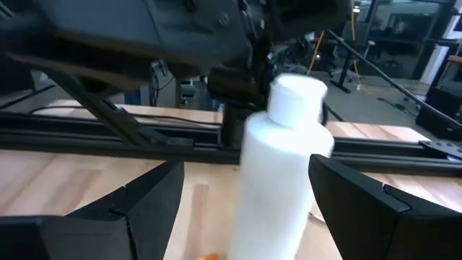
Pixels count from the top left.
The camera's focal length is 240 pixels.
<question>Relative to the gripper, how far over to the left or right is the bottle @ (286, 136)?</question>
<answer>right 18 millimeters</answer>
<question>How far forward until the jaws are level with the bottle @ (286, 136)?</question>
<answer>16 millimeters</answer>
